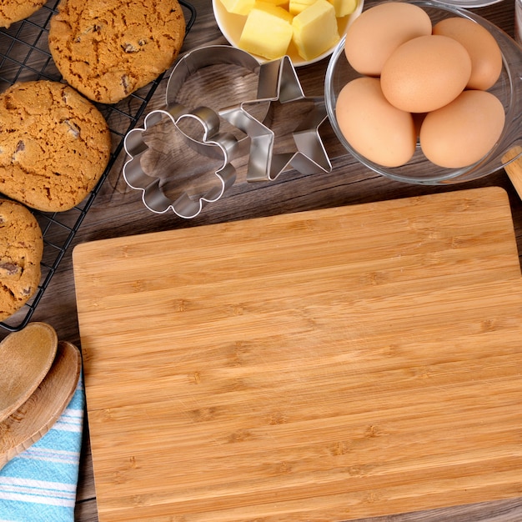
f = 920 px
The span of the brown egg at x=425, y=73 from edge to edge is 4.4 centimeters.
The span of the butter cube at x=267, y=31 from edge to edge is 3.4 centimeters.
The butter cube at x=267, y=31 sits 62.5 centimeters from the camera.
